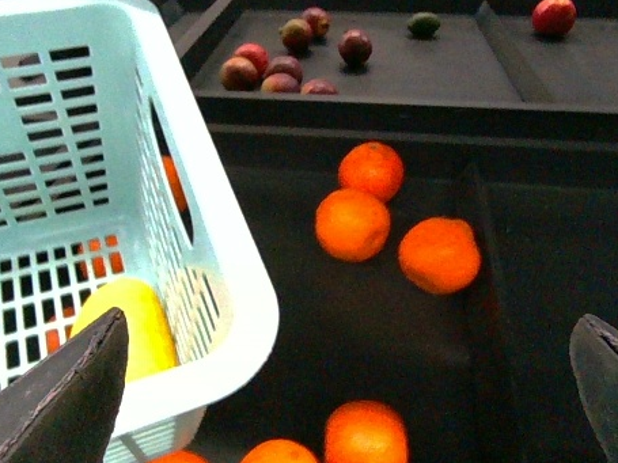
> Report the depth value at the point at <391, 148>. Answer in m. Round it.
Close to 0.75 metres.
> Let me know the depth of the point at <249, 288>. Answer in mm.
The camera is 223 millimetres from the point at <249, 288>.
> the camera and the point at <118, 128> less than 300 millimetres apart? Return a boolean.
False
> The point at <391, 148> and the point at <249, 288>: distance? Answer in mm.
Best guess: 565 millimetres.
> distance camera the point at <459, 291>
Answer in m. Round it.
I'd estimate 0.64 metres.
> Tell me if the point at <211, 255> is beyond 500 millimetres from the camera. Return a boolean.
False
